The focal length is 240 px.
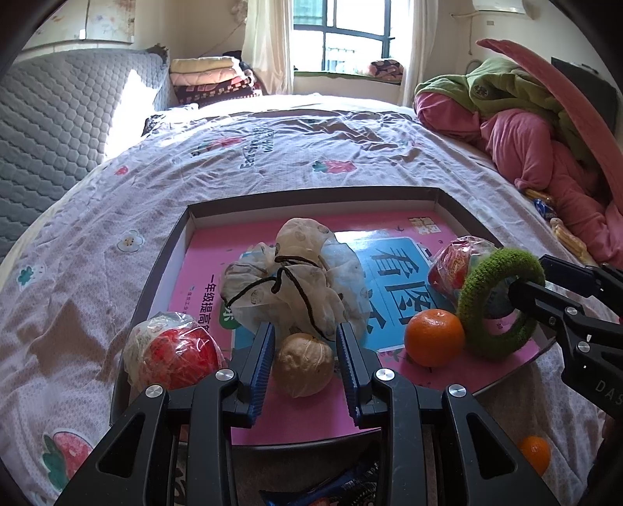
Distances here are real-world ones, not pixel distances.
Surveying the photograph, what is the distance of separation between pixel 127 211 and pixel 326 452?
1.162 ft

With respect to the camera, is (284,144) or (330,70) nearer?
(284,144)

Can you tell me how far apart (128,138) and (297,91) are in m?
2.011

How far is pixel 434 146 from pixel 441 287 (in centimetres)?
50.9

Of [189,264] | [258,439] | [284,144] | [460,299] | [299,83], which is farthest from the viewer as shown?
[299,83]

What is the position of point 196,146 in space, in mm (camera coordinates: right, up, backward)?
(-247, 267, -445)

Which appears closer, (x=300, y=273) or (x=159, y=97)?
(x=300, y=273)

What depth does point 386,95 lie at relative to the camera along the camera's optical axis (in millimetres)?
2188

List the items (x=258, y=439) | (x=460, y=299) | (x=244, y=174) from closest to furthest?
(x=258, y=439) → (x=460, y=299) → (x=244, y=174)

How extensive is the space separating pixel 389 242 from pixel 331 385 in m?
0.146

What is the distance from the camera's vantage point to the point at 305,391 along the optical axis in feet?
0.338

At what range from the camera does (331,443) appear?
80 millimetres

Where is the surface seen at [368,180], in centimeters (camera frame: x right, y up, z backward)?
(8.9, 12.8, -33.2)

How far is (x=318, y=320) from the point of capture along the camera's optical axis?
12.3cm

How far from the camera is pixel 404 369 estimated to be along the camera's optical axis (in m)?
0.128

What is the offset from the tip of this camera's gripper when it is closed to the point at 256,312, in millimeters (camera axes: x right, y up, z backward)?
(-29, 9, -2)

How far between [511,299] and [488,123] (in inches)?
28.78

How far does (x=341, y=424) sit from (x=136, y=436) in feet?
0.329

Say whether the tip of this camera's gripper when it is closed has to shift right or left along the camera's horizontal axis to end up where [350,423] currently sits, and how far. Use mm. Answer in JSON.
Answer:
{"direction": "right", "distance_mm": 23}

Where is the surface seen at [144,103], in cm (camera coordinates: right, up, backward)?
(-82.9, 83.0, -79.4)

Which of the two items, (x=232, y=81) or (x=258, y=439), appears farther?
(x=232, y=81)

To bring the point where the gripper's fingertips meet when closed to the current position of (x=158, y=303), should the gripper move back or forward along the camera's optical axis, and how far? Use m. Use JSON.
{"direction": "forward", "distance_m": 0.025}

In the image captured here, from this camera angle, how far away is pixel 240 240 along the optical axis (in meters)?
0.226

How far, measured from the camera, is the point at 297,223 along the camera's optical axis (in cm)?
15.3

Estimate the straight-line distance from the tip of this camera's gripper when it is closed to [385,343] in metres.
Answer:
0.053

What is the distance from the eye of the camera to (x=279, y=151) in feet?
1.318

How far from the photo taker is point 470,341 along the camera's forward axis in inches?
4.80
